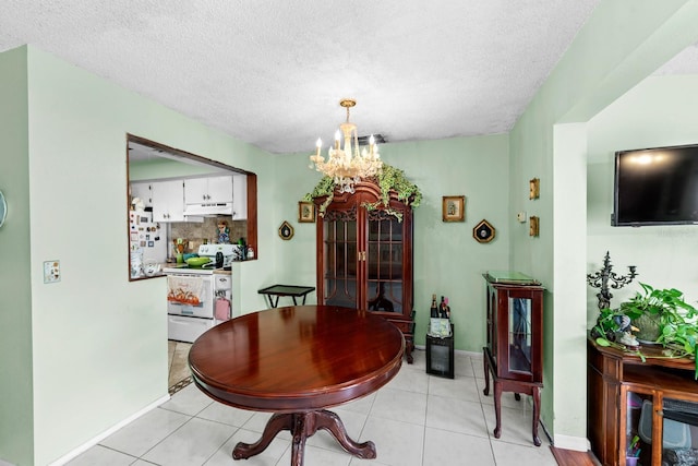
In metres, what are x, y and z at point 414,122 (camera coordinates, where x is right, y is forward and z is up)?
(0.63, 2.84, 1.05)

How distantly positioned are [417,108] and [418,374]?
97.0 inches

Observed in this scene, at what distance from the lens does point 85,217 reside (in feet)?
6.25

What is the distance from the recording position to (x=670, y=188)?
1.76 m

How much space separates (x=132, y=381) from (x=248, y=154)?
2438mm

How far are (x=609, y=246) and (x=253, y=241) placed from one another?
11.1ft

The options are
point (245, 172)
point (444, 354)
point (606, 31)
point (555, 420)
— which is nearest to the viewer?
point (606, 31)

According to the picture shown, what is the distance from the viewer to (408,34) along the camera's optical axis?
1.56m

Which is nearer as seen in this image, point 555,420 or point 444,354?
point 555,420

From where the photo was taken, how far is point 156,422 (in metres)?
2.17

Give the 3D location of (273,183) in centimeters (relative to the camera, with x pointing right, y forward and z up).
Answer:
(-101, 397, 66)

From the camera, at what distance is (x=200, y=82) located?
2.07 meters

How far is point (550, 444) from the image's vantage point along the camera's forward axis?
6.31ft

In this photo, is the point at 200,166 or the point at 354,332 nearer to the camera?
the point at 354,332

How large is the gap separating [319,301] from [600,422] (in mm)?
2466

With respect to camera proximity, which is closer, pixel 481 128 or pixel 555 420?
pixel 555 420

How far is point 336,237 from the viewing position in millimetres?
3350

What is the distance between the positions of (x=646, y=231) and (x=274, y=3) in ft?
8.85

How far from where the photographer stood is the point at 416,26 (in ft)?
4.91

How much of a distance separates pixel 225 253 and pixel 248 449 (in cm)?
264

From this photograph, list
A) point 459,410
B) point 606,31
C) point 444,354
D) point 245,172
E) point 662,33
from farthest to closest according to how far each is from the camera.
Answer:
point 245,172 → point 444,354 → point 459,410 → point 606,31 → point 662,33

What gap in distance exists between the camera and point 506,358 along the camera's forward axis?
207cm

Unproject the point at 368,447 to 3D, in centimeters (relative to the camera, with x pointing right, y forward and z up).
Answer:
(12, 182, -132)
